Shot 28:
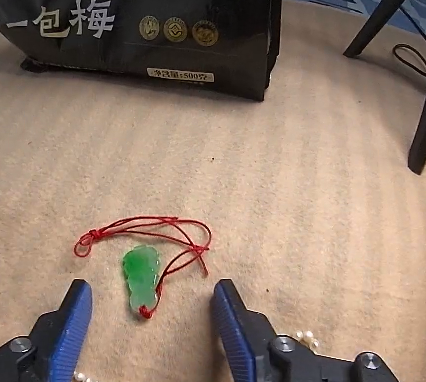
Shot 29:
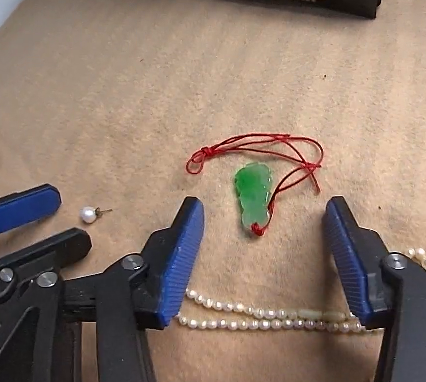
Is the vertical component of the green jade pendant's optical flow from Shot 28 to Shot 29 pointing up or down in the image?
up

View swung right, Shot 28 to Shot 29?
no

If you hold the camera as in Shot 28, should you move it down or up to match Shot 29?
down

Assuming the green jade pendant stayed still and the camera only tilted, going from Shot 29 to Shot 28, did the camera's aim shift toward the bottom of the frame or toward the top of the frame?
toward the top of the frame

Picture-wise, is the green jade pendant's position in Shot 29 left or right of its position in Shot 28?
right

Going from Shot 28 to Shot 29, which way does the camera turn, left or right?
left

